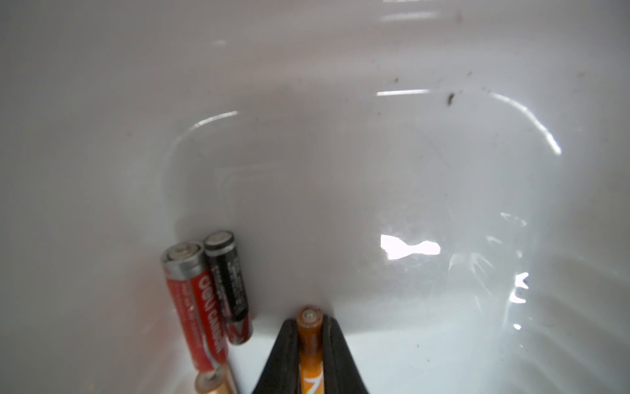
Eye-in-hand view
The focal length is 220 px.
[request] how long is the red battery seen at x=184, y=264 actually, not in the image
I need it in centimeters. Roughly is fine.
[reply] 5
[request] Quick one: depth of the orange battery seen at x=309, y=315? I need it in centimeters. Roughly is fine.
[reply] 9
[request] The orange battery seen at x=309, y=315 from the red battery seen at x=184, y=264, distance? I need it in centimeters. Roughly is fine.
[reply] 5
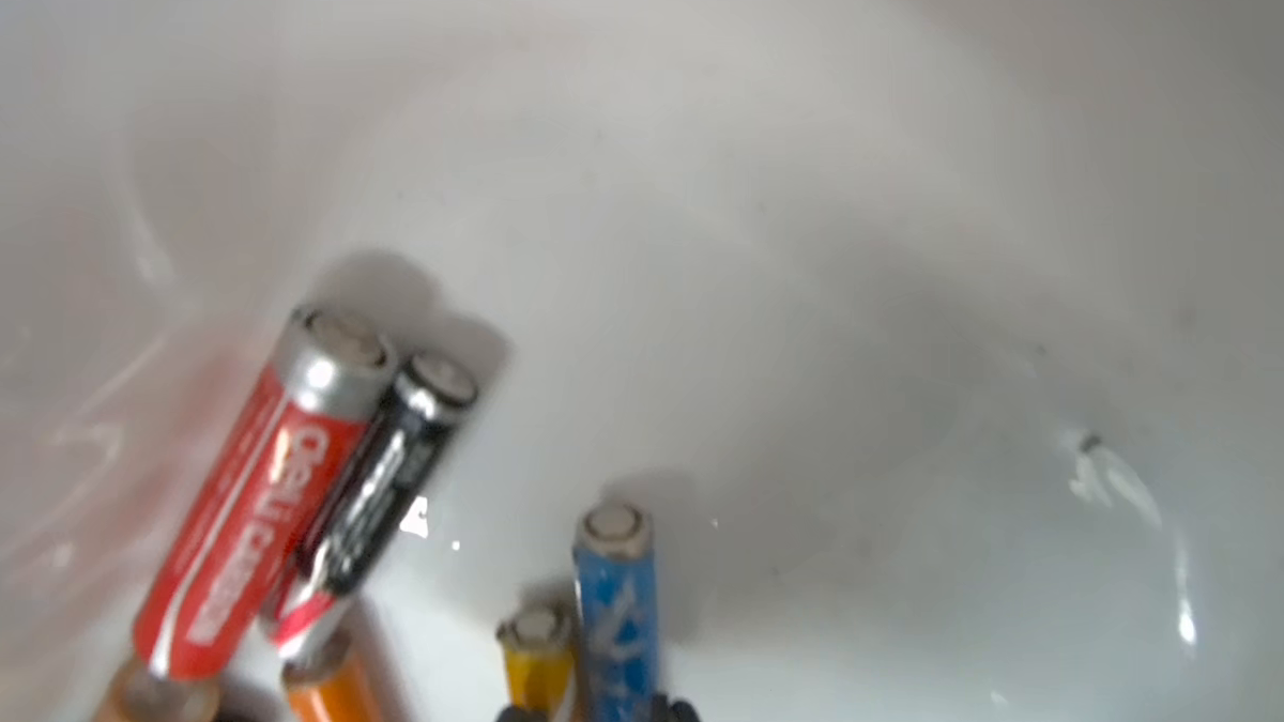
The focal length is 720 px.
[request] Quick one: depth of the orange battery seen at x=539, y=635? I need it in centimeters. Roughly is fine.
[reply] 10
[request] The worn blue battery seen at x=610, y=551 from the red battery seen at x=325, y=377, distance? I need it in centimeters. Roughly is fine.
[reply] 4
